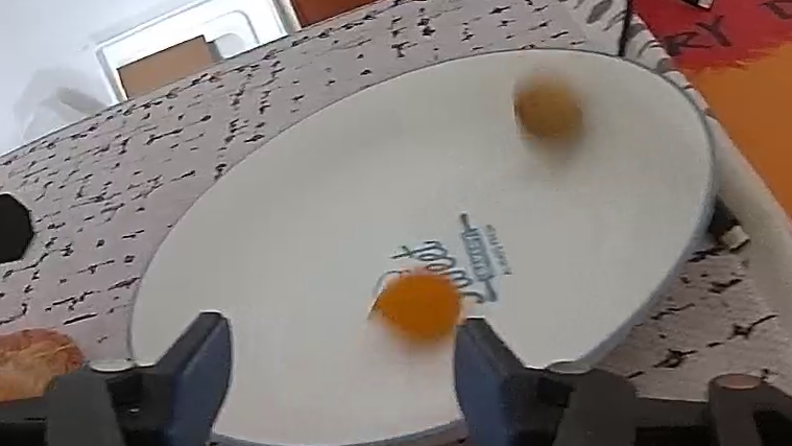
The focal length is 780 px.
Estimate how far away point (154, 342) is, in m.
0.25
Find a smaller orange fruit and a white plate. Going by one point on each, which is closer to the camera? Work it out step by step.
Smaller orange fruit: at (417, 302), depth ≈ 24.3 cm
White plate: at (417, 169), depth ≈ 32.4 cm
Compare the depths: 24.3 < 32.4
Answer: smaller orange fruit
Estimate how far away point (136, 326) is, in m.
0.26
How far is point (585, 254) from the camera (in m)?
0.24
